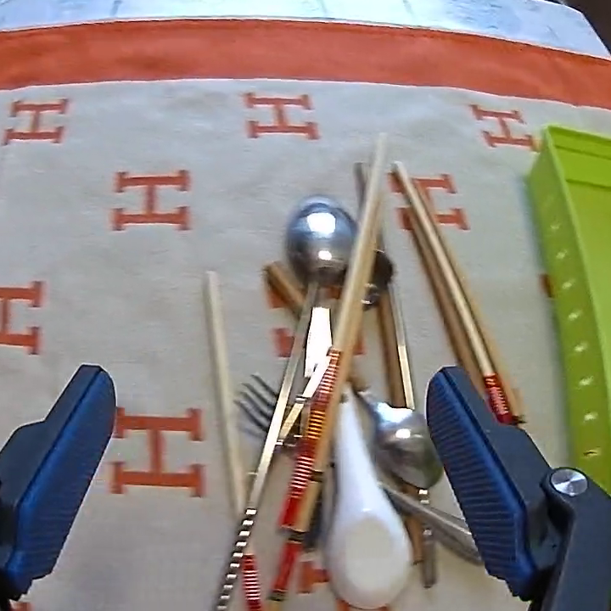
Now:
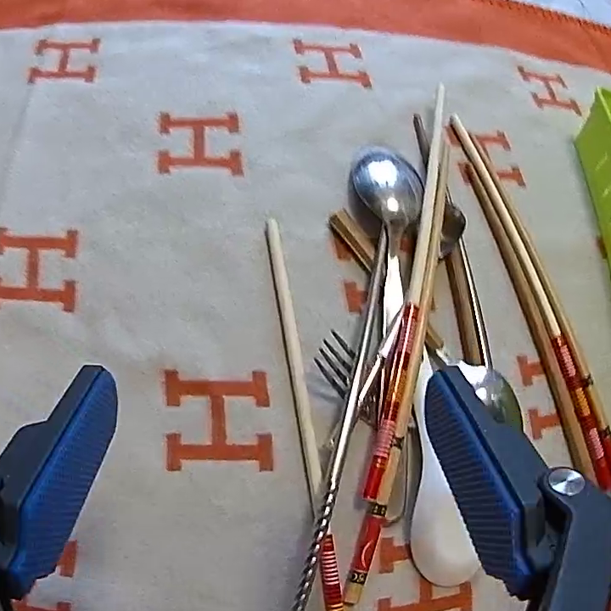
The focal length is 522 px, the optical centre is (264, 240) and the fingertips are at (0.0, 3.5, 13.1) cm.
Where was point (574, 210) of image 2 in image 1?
[518, 249]
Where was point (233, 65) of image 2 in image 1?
[187, 123]
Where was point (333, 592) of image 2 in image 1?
[254, 607]
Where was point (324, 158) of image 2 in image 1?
[265, 211]
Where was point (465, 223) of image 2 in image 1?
[396, 270]
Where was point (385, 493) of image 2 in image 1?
[303, 521]
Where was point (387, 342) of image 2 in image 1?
[311, 384]
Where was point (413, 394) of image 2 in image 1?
[333, 431]
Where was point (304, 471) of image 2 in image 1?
[230, 499]
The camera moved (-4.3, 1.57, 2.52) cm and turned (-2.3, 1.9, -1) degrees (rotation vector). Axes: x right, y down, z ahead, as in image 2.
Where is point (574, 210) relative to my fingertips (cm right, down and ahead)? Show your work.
Same point in image 1: (518, 249)
Lens distortion: too large to triangulate
Depth by eye ≈ 29.1 cm
Right of the camera ≈ 19.8 cm
Down from the camera ≈ -2.0 cm
From the fingertips = (right, down, depth) - fingertips = (19.8, -2.0, 29.1) - (0.0, 3.5, 13.1) = (19.8, -5.5, 16.0) cm
If I closed now, would that point be between the fingertips? no
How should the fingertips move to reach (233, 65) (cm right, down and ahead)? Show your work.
Same point in image 1: (187, 123)
Lens distortion: small
Corrected for the turn = (187, 123) rotated by (2.3, -1.9, 1) degrees = (171, 99)
Disparity in x = 171 - 233 = -62 px
Pixels from centre = 171 - 264 = -93 px
Depth = (focal length · move right - pixels from centre · move ahead) / disparity = (522 · (-4.3) - (-93) · 2.52) / (-62) = (-2244.6 - (-234.36)) / (-62) = -2010.24 / (-62) = 32.4 cm
Right of the camera ≈ -2.0 cm
Down from the camera ≈ -11.3 cm
From the fingertips = (right, down, depth) - fingertips = (-2.0, -11.3, 32.4) - (0.0, 3.5, 13.1) = (-2.0, -14.8, 19.3) cm
If I closed now, would that point be between the fingertips? no
